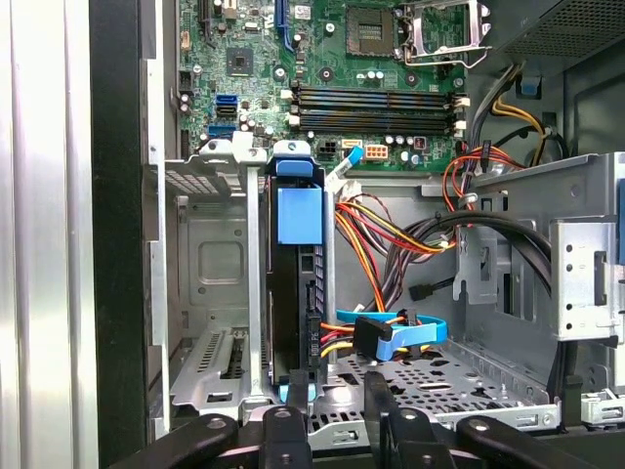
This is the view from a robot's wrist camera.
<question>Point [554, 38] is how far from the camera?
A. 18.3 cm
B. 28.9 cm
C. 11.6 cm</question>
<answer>B.</answer>
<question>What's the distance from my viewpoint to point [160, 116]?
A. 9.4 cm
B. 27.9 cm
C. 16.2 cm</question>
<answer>C.</answer>
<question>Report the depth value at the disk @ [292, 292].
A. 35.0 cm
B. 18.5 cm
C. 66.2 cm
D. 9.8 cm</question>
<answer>B.</answer>
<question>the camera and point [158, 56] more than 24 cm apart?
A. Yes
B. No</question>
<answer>B.</answer>
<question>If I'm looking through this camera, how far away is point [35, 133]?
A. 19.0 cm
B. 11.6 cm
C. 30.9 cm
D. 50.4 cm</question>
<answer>C.</answer>
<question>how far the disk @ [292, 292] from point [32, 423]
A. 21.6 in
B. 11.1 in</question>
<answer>B.</answer>
